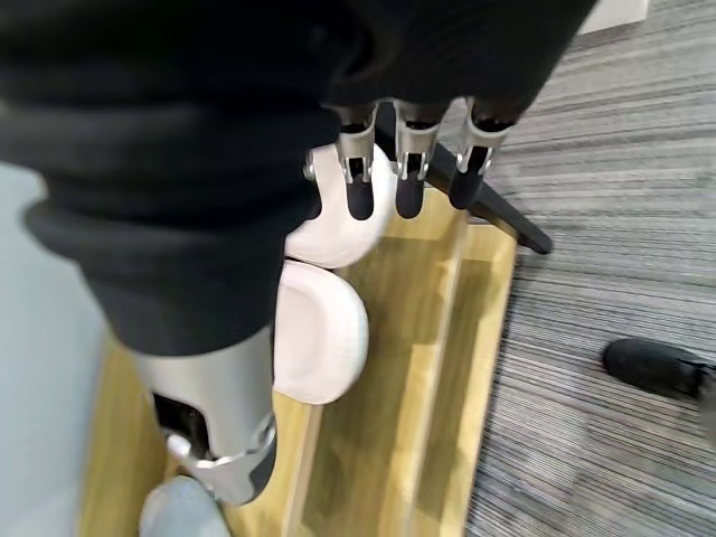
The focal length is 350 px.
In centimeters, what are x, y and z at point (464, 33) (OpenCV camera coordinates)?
(2.0, -4.1, 5.7)

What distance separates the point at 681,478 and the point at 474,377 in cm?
27.2

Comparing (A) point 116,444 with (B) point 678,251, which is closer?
(A) point 116,444

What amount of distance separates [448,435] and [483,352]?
0.140 meters

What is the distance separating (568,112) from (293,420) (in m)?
0.628

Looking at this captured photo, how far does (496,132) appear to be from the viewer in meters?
0.128

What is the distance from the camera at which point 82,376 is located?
0.351 metres

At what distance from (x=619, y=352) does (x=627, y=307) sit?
6.7 cm

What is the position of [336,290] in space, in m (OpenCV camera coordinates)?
(-0.005, 0.003, 0.237)

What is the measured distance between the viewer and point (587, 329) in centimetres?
52.6

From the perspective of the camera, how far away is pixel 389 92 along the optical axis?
68mm

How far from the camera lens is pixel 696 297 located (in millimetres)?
452

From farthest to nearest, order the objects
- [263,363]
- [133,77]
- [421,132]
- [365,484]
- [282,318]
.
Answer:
[365,484], [282,318], [421,132], [263,363], [133,77]

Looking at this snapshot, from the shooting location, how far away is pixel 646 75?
0.504 m

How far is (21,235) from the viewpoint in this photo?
1.008 feet

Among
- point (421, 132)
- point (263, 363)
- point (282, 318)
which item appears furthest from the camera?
point (282, 318)

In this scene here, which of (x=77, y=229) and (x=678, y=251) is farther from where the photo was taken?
(x=678, y=251)

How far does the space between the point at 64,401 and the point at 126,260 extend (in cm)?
39.9

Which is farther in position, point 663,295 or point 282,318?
point 663,295

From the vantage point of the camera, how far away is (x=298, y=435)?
0.892 ft

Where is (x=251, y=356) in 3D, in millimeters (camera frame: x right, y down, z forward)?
(-16, 13, 62)

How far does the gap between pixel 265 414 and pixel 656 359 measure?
57.5 cm

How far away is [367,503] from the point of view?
412 millimetres
